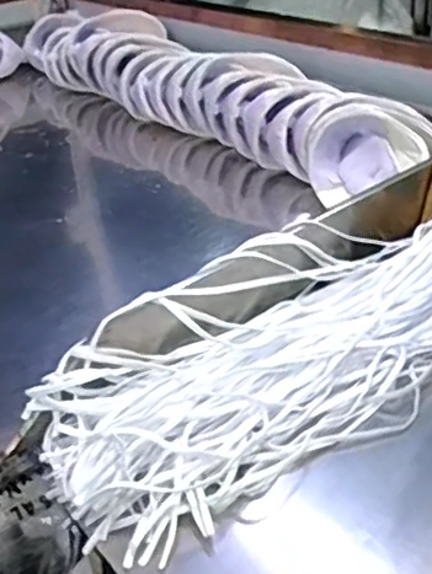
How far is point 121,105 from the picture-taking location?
1.352 m

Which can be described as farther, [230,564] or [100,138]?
[100,138]

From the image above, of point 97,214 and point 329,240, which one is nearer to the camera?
point 329,240

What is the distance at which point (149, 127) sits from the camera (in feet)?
4.311

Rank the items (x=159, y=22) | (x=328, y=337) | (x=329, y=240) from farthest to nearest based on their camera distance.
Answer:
1. (x=159, y=22)
2. (x=329, y=240)
3. (x=328, y=337)

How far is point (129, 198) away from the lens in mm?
1054

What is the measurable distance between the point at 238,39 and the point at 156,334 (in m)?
0.930

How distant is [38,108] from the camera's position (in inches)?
68.82

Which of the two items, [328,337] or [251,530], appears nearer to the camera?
[251,530]

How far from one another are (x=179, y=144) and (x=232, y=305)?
23.97 inches

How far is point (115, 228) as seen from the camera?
3.327ft

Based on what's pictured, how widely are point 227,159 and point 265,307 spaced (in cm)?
50.9

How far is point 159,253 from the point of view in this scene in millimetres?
988

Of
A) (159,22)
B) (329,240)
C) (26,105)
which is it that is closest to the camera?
(329,240)

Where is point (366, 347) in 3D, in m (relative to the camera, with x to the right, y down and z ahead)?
(0.139, 0.055, 0.674)

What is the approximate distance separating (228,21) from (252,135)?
1.497 ft

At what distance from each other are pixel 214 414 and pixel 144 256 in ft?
1.384

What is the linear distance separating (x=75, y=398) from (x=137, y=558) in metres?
0.130

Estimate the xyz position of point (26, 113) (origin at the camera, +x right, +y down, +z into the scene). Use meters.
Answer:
(-0.476, -0.436, 1.763)

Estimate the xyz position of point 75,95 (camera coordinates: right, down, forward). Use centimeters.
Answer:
(-29.8, -40.7, 148.8)

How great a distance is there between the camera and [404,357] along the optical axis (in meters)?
0.680

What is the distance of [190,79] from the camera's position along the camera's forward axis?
118.3 cm

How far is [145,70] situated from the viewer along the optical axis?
126.4 cm
